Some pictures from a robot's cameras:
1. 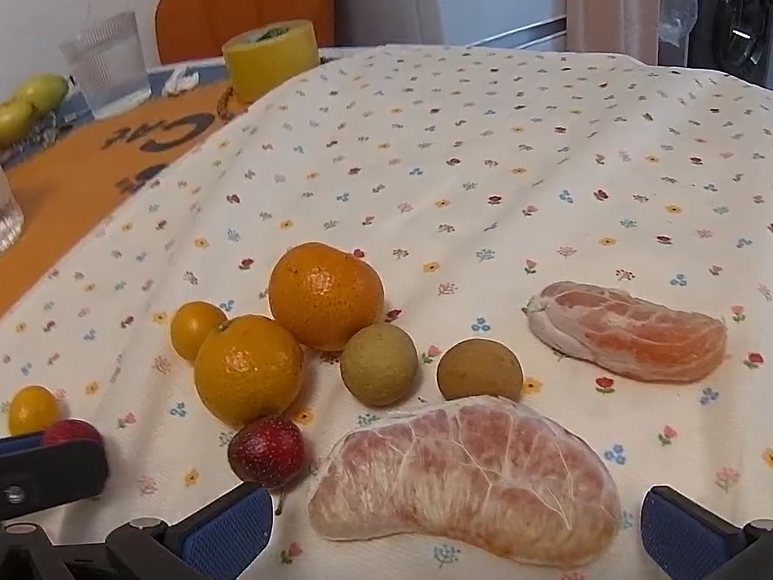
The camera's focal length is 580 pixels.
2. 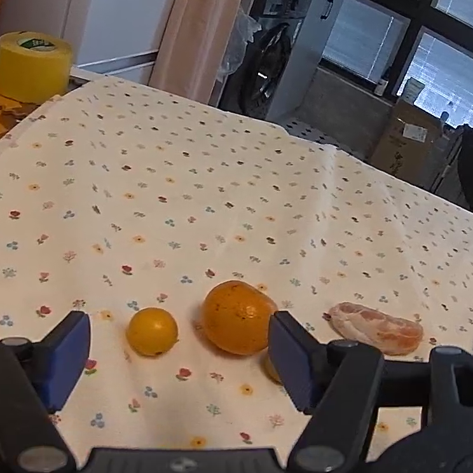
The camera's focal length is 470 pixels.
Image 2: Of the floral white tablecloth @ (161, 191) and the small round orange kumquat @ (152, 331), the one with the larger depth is the floral white tablecloth.
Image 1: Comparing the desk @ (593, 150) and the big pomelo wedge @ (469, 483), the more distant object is the desk.
